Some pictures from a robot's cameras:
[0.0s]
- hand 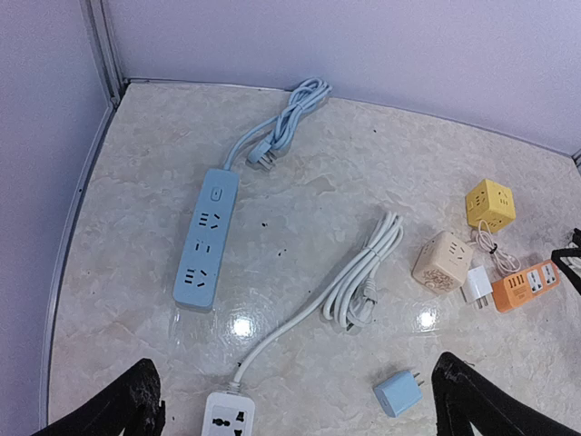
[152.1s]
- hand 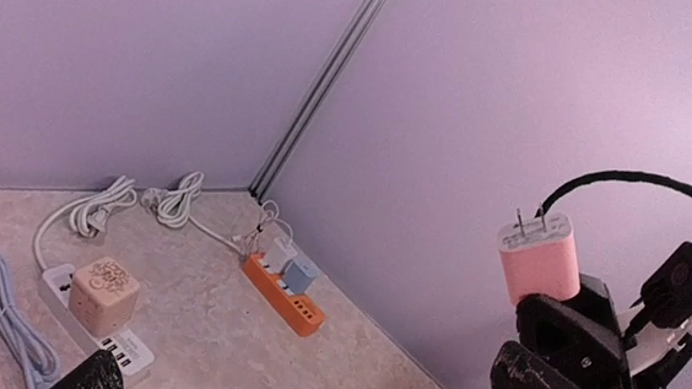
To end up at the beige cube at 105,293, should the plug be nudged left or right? Left.
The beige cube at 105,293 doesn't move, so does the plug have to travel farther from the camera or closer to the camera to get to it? Farther.
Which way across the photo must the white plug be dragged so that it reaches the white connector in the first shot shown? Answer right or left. Right.
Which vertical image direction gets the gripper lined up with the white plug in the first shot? Down.
